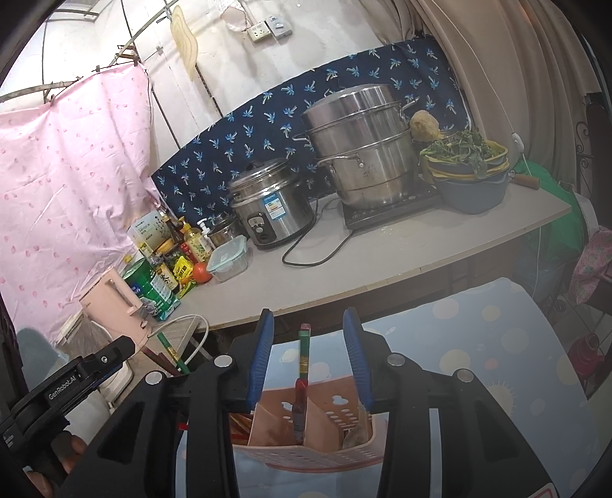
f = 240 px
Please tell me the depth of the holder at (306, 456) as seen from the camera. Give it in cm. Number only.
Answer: 16.4
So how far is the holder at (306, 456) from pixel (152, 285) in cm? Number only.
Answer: 72.3
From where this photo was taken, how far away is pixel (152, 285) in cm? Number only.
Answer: 66.1
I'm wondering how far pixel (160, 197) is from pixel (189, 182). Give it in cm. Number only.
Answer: 20.9
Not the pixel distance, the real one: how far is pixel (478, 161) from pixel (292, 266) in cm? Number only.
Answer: 52.9
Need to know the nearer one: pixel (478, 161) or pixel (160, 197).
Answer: pixel (478, 161)
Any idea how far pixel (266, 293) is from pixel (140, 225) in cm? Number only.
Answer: 76.4
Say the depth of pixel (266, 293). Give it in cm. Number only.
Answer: 57.9
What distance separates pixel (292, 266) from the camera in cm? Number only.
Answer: 63.8
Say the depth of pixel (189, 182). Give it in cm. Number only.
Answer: 97.8
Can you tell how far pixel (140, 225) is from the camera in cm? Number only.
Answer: 88.0
